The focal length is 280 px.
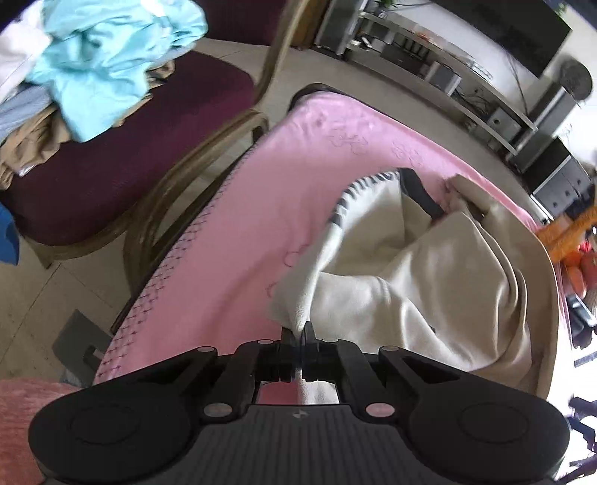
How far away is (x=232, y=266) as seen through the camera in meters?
0.233

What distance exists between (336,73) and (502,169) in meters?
1.480

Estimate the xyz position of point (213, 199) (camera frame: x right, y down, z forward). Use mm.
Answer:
(-87, -64, 264)

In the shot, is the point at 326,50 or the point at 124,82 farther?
the point at 326,50

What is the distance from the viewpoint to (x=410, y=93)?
6.001 ft

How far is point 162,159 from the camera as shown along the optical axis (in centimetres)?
22.9

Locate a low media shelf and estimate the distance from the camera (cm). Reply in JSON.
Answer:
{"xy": [440, 74], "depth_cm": 152.7}

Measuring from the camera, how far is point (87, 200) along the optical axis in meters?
0.174

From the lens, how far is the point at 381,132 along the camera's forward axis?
44.1 centimetres

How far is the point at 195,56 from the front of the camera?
0.330 m

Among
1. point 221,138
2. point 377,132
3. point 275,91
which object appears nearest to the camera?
point 221,138

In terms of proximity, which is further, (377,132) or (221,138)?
(377,132)

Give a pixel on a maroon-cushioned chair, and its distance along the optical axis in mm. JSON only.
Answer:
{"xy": [122, 163], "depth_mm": 195}

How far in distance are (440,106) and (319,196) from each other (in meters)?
2.266

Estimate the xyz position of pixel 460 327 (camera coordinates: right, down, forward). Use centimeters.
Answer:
(14.5, 5.8, 22.1)

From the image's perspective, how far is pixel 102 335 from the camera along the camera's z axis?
18.2 centimetres

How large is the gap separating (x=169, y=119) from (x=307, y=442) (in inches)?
11.71

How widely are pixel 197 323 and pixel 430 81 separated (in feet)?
7.430

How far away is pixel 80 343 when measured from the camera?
0.171 m
